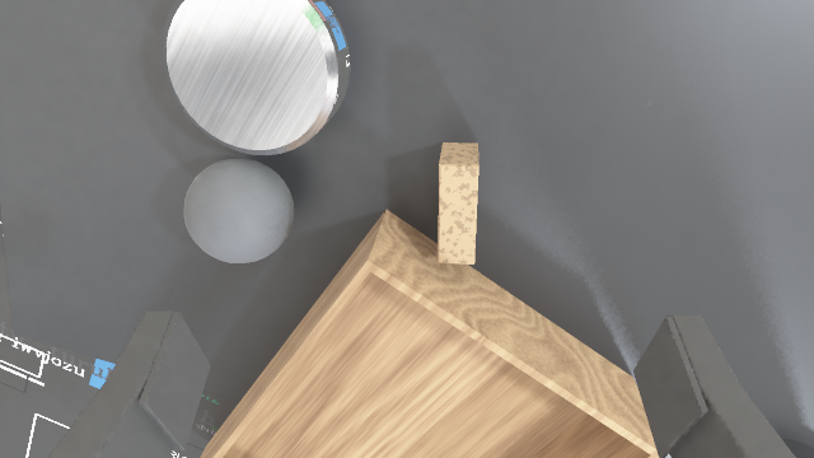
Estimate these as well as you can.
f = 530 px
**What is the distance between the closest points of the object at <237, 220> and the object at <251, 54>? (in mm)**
6 mm

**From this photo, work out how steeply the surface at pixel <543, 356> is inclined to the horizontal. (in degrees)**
90 deg

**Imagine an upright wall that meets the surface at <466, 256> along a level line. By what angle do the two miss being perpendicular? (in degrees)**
1 deg

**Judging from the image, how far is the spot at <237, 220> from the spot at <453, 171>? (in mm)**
108 mm

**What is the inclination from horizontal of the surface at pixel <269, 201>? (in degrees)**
63 deg

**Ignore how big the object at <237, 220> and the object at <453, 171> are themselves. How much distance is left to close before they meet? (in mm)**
79 mm

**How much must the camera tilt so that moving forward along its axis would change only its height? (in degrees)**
27 deg

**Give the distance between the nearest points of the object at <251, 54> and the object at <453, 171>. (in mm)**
57 mm

